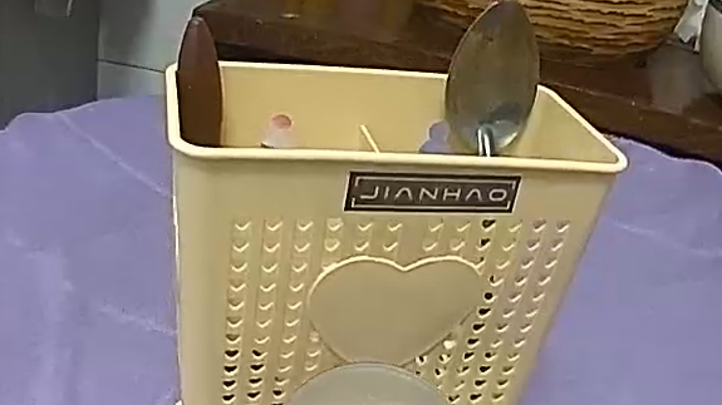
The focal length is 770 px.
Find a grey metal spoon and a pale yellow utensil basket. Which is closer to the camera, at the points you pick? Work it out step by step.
Grey metal spoon: at (496, 64), depth ≈ 26.9 cm
Pale yellow utensil basket: at (349, 245), depth ≈ 22.6 cm
Comparison: 22.6 < 26.9
Closer: pale yellow utensil basket
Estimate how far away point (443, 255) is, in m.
0.237
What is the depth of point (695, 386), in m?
0.386
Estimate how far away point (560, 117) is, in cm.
27.4
